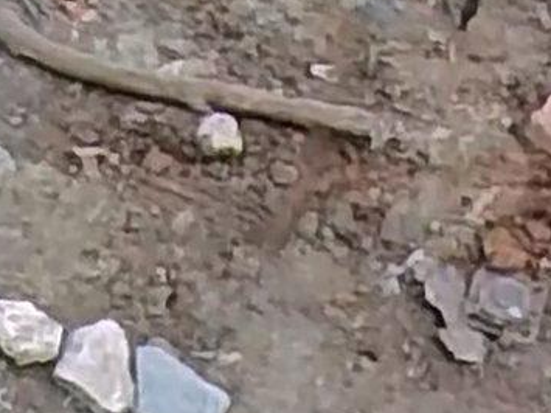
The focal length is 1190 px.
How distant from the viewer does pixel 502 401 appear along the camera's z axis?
2.049ft

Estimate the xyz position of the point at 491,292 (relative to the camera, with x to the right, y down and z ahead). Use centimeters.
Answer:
(11.6, 4.6, 65.4)

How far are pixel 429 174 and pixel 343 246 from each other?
6.9 centimetres

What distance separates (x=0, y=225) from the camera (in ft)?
2.088

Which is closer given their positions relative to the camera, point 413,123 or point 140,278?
point 140,278

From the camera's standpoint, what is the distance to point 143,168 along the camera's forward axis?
26.35 inches

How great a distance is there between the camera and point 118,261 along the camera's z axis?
63.9 cm

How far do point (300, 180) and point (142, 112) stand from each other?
0.330 ft

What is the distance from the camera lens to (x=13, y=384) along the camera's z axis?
0.582m

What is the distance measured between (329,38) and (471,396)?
24.8 centimetres

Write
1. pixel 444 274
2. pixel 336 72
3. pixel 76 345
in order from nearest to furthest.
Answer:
pixel 76 345
pixel 444 274
pixel 336 72

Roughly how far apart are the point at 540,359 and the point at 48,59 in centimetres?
32.6

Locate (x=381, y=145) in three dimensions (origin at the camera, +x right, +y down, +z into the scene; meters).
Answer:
(0.060, -0.035, 0.687)

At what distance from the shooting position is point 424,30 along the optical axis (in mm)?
764

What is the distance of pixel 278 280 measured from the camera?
0.646 meters

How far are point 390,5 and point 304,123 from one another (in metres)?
0.138

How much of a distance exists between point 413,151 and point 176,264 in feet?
0.514

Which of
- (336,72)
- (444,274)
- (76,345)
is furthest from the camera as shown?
(336,72)

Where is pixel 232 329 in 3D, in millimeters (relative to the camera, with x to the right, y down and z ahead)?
(-23, 65, 627)

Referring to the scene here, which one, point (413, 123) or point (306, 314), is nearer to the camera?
point (306, 314)

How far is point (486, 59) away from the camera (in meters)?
0.749

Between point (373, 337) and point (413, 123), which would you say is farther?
point (413, 123)

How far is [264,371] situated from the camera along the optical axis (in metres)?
0.614
